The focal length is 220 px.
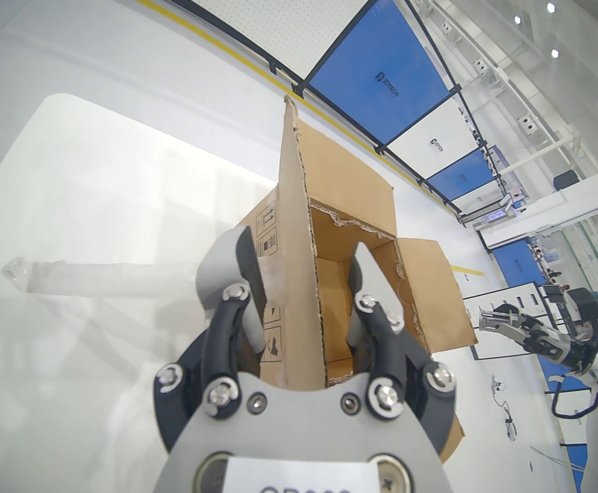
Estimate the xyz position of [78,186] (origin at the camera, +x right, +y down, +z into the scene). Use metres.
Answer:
(-0.295, -0.078, 0.273)

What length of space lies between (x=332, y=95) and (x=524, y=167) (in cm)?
565.9

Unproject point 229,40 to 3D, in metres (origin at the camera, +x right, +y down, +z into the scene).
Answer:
(-0.621, -1.698, 1.740)

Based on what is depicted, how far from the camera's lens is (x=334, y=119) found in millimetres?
2494

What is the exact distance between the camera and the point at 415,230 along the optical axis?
286.0 centimetres

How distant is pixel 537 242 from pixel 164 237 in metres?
7.324

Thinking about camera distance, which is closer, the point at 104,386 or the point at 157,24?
the point at 104,386

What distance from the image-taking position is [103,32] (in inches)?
40.50

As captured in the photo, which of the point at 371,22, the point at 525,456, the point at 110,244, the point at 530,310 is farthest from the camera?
the point at 525,456

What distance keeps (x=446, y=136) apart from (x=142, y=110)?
133.73 inches

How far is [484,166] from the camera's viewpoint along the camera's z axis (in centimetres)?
354.5

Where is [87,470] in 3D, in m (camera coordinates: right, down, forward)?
(-0.213, 0.220, 0.187)

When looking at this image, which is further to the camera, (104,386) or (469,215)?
(469,215)

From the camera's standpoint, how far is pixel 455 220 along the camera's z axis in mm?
4584

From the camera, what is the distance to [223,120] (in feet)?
4.522

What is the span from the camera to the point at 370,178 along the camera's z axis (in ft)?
1.445

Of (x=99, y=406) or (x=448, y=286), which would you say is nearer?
(x=99, y=406)

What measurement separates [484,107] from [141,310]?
23.254 ft

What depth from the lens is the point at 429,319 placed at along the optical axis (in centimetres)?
42.5

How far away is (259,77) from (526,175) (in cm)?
647.6

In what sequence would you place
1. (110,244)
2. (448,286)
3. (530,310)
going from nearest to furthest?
(110,244)
(448,286)
(530,310)

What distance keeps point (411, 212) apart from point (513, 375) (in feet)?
10.042

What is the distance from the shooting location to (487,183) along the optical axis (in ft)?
13.281
